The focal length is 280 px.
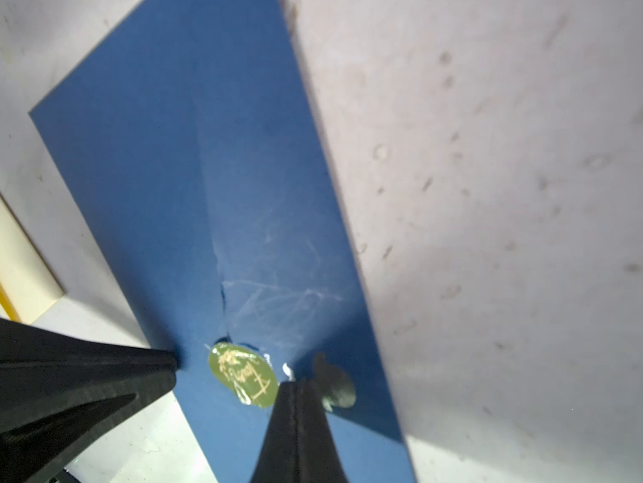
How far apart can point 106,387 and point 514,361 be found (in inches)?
5.14

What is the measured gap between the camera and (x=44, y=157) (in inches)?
4.28

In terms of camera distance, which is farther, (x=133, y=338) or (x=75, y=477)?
(x=75, y=477)

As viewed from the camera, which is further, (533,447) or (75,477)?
(75,477)

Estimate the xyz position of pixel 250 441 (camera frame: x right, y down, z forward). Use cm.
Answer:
(-3.3, 8.6, 13.0)

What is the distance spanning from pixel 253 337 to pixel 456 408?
0.214 feet

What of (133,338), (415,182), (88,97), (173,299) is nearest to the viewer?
(415,182)

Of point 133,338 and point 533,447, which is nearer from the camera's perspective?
point 533,447

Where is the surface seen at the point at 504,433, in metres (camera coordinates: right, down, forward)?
(0.048, 0.047, 0.081)

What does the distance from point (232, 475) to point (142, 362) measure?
0.279 feet

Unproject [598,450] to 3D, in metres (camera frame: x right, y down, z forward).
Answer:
(0.064, 0.046, 0.074)

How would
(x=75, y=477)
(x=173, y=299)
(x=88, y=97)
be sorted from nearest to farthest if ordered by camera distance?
(x=88, y=97) → (x=173, y=299) → (x=75, y=477)

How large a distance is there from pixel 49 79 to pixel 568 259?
0.158 meters

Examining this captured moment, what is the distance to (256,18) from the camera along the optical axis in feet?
0.199

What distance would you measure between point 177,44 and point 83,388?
0.109m

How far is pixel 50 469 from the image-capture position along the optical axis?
0.100 m

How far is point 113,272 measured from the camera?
0.401 feet

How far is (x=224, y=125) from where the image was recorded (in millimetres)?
73

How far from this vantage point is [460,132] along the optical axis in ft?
0.189

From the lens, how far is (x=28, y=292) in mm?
167

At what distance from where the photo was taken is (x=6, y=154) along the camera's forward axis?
11.9cm

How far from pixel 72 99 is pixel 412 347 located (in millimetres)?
134

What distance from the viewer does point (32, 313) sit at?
17.7cm
